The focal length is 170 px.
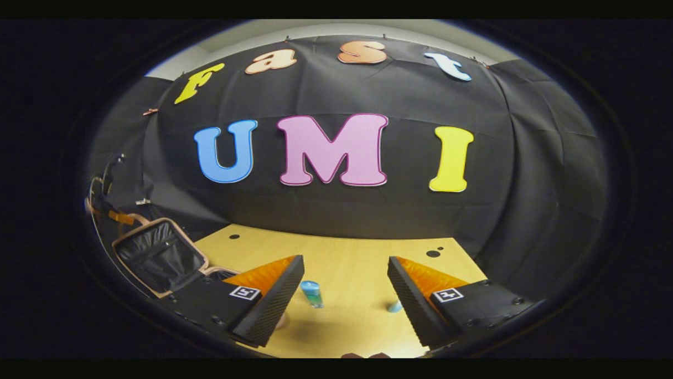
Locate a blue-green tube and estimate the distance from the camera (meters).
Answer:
[311, 293], 0.264 meters

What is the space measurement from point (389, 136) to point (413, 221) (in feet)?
1.233

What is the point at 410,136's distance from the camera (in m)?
0.495

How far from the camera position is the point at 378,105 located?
1.562 ft

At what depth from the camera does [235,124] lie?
555mm

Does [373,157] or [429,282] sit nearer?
[429,282]

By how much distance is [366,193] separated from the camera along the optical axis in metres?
0.585

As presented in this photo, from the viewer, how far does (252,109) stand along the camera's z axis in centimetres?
53.0

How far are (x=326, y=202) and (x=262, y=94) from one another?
574 millimetres

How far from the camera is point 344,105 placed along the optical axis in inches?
19.35

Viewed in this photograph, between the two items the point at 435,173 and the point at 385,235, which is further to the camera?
the point at 385,235

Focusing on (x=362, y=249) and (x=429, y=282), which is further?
(x=362, y=249)

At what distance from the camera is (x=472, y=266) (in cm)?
38.2

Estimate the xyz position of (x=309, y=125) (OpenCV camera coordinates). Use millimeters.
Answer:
(-92, -248, 526)

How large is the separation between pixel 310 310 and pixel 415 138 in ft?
2.166

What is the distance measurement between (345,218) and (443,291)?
574 mm

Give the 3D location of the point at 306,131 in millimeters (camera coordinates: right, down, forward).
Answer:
(-102, -225, 534)

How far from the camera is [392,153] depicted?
20.65 inches
